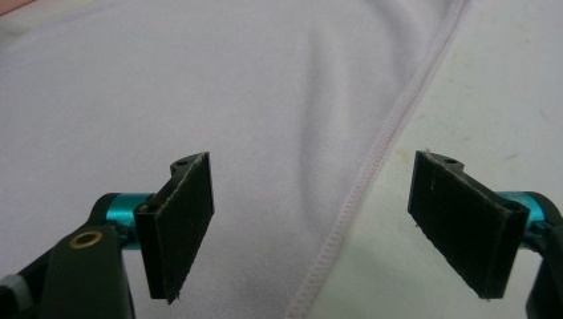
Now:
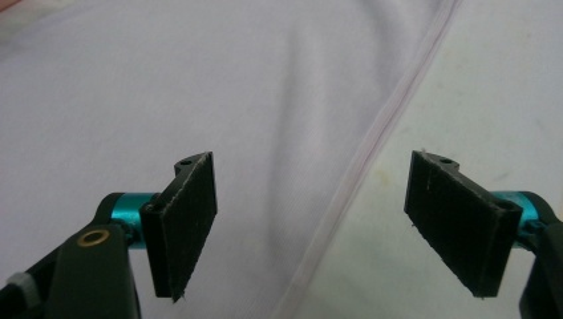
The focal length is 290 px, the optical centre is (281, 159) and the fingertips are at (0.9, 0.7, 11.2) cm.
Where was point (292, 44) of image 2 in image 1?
[314, 41]
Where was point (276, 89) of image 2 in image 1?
[300, 79]
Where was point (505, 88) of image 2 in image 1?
[510, 83]
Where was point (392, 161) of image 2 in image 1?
[412, 141]
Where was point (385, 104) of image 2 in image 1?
[403, 93]
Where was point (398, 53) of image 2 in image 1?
[413, 51]
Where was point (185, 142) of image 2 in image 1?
[199, 140]
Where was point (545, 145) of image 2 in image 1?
[549, 131]
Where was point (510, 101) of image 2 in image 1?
[515, 94]
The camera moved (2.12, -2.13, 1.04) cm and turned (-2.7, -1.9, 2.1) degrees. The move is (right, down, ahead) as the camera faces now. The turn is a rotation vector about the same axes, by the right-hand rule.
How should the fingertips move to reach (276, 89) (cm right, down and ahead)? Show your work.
Match in image 1: (300, 79)
Lens distortion: small
With the camera's turn undone = (300, 79) rotated by (2.7, 1.9, -2.1) degrees = (307, 63)
Parallax in x = 307 - 276 = 31 px
Pixels from centre = 307 - 281 = 26 px
Depth = (focal length · move right - pixels from centre · move ahead) / parallax = (290 · 2.12 - 26 · 1.04) / 31 = (614.8 - 27.04) / 31 = 587.76 / 31 = 19.0 cm
Right of the camera = (x - centre x) · depth / focal length = (276 - 281) · 19.0 / 290 = -0.3 cm
Down from the camera = (y - centre y) · depth / focal length = (89 - 159) · 19.0 / 290 = -4.6 cm
From the fingertips = (right, down, depth) - fingertips = (-0.3, -4.6, 19.0) - (0.9, 0.7, 11.2) = (-1.2, -5.3, 7.8) cm
Would the fingertips close on that exact spot? no
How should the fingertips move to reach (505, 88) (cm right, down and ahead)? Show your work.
Match in image 1: (510, 83)
Lens distortion: small
With the camera's turn undone = (510, 83) rotated by (2.7, 1.9, -2.1) degrees = (526, 57)
Parallax in y = 57 - 88 = -31 px
Pixels from centre = 57 - 159 = -102 px
Depth = (focal length · move down - pixels from centre · move ahead) / parallax = (290 · (-2.13) - (-102) · 1.04) / (-31) = (-617.7 - (-106.08)) / (-31) = -511.62 / (-31) = 16.5 cm
Right of the camera ≈ 12.9 cm
Down from the camera ≈ -4.1 cm
From the fingertips = (right, down, depth) - fingertips = (12.9, -4.1, 16.5) - (0.9, 0.7, 11.2) = (12.0, -4.8, 5.3) cm
Would the fingertips close on that exact spot? no
